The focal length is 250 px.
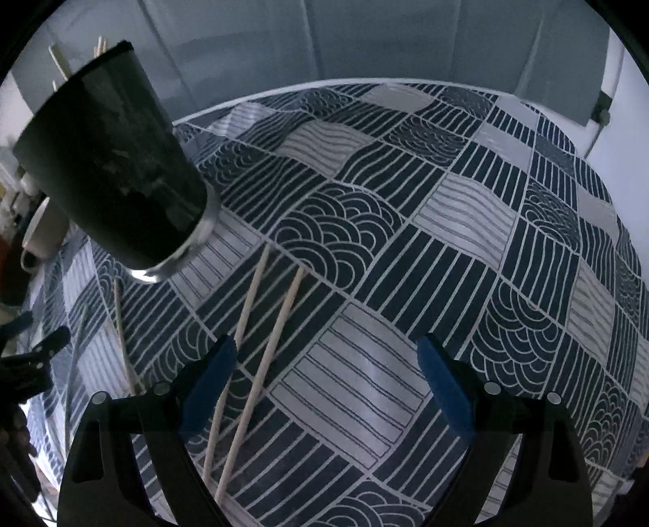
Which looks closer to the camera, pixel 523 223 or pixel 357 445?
pixel 357 445

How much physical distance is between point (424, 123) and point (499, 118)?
13.9 cm

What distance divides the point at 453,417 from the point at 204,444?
141 millimetres

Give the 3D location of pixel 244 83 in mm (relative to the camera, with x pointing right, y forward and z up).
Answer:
(-115, 280, 276)

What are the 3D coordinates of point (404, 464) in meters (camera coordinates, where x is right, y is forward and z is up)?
(0.044, 0.100, -0.106)

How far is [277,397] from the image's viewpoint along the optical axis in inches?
5.00

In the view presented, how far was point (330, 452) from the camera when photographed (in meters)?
0.11

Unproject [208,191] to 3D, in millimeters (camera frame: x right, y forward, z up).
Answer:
(-101, 196, 69)

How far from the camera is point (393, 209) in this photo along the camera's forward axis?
176 mm

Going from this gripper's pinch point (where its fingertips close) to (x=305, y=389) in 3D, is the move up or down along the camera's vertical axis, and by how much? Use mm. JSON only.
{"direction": "down", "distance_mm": 30}

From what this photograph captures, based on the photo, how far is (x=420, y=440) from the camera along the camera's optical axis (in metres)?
0.10

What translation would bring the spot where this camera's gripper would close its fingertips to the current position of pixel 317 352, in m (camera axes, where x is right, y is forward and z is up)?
(-0.004, 0.008, -0.010)

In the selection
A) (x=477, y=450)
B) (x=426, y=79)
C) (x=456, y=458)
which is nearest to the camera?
(x=477, y=450)

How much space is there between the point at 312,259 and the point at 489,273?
0.12m

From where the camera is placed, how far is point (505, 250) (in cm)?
15.0

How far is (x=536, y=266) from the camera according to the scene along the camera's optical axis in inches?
5.50

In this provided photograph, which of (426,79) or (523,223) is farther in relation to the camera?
(426,79)

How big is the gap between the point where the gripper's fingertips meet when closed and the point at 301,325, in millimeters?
22

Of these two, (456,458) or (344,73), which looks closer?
(456,458)

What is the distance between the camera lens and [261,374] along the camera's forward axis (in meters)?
0.13

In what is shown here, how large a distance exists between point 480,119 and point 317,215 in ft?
0.86

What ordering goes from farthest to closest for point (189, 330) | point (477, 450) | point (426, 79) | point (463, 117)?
1. point (426, 79)
2. point (463, 117)
3. point (189, 330)
4. point (477, 450)

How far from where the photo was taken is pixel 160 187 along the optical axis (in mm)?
132

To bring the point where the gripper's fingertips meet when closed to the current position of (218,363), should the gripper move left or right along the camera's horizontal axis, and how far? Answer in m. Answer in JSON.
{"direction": "left", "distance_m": 0.043}

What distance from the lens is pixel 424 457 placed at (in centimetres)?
10.0

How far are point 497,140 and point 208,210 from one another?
316 millimetres

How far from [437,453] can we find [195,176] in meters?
0.25
